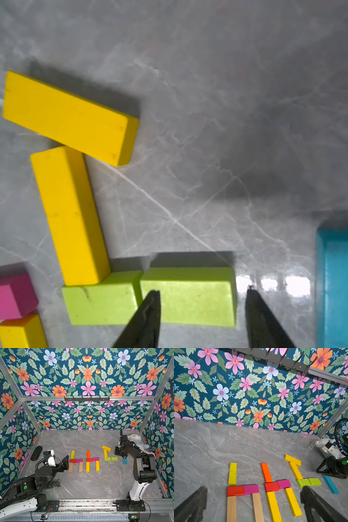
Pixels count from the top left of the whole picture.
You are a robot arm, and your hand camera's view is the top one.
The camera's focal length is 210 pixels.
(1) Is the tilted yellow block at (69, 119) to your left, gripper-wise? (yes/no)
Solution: Yes.
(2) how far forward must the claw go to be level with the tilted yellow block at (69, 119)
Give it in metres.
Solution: 0.074 metres.
